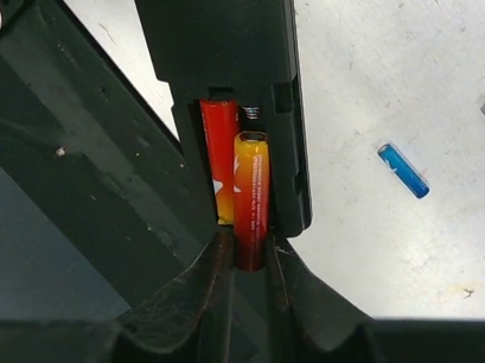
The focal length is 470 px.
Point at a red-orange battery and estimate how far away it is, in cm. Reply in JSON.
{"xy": [250, 147], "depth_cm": 12.8}
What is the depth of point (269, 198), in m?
0.141
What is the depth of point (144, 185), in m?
0.360
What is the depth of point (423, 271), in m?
0.347
